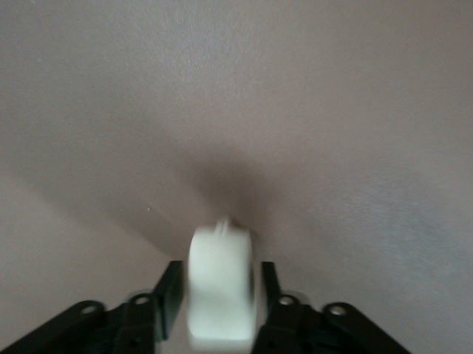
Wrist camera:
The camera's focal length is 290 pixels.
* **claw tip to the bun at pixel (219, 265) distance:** 3.1 centimeters
